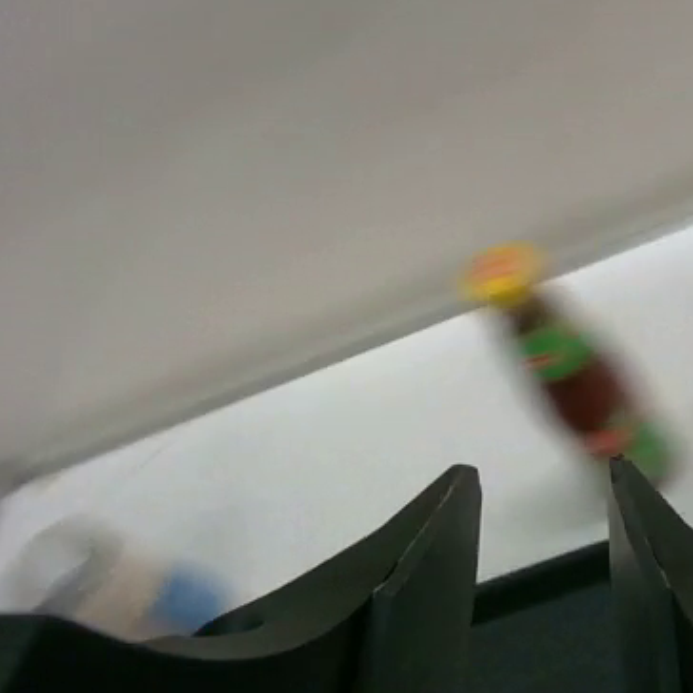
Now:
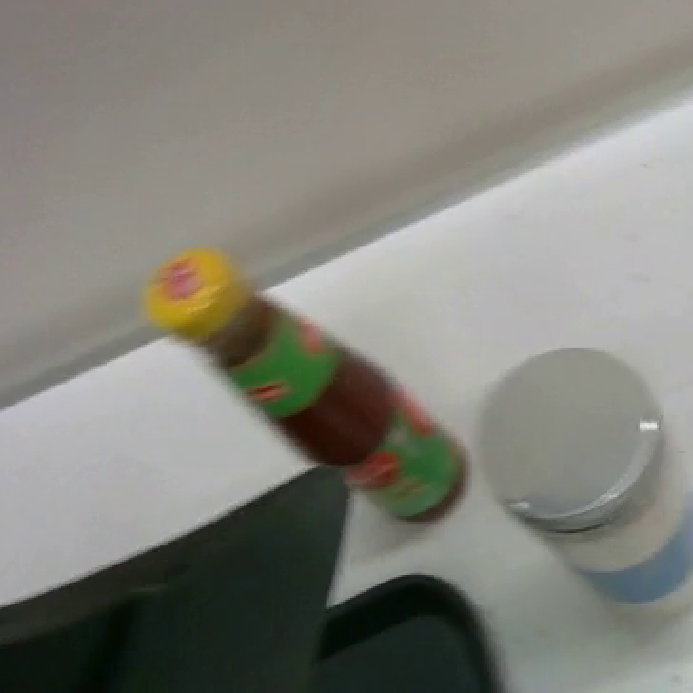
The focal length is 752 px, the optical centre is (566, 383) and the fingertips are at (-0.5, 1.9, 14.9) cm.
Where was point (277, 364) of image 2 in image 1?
[554, 337]
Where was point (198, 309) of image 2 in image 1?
[512, 285]
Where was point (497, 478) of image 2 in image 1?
out of view
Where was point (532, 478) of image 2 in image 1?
out of view
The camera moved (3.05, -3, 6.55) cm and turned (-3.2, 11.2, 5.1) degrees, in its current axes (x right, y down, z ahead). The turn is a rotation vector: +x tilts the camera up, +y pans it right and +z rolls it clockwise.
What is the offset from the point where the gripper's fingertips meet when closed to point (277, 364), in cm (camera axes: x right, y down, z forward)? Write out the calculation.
Same point in image 1: (554, 337)
Lens distortion: small
Corrected for the turn = (554, 337) rotated by (3.2, -11.2, -5.1) degrees = (398, 301)
Disparity in x = 398 - 277 = 121 px
Pixels from centre = 398 - 566 = -168 px
Depth = (focal length * move right - pixels from centre * move ahead) / disparity = (752 * 3.05 - (-168) * 6.55) / 121 = (2293.6 - (-1100.4)) / 121 = 3394 / 121 = 28.0 cm
Right of the camera = (x - centre x) * depth / focal length = (277 - 566) * 28.0 / 752 = -10.8 cm
Down from the camera = (y - centre y) * depth / focal length = (364 - 383) * 28.0 / 752 = -0.7 cm
From the fingertips = (right, down, depth) - fingertips = (-10.8, -0.7, 28.0) - (-0.5, 1.9, 14.9) = (-10.3, -2.6, 13.1) cm
Would closing now pinch that exact spot? no
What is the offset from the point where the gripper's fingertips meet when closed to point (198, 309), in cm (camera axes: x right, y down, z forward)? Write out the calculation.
Same point in image 1: (512, 285)
Lens distortion: small
Corrected for the turn = (512, 285) rotated by (3.2, -11.2, -5.1) degrees = (348, 250)
Disparity in x = 348 - 198 = 150 px
Pixels from centre = 348 - 566 = -218 px
Depth = (focal length * move right - pixels from centre * move ahead) / disparity = (752 * 3.05 - (-218) * 6.55) / 150 = (2293.6 - (-1427.9)) / 150 = 3721.5 / 150 = 24.8 cm
Right of the camera = (x - centre x) * depth / focal length = (198 - 566) * 24.8 / 752 = -12.1 cm
Down from the camera = (y - centre y) * depth / focal length = (309 - 383) * 24.8 / 752 = -2.4 cm
From the fingertips = (right, down, depth) - fingertips = (-12.1, -2.4, 24.8) - (-0.5, 1.9, 14.9) = (-11.6, -4.3, 9.9) cm
Would closing now pinch that exact spot? no
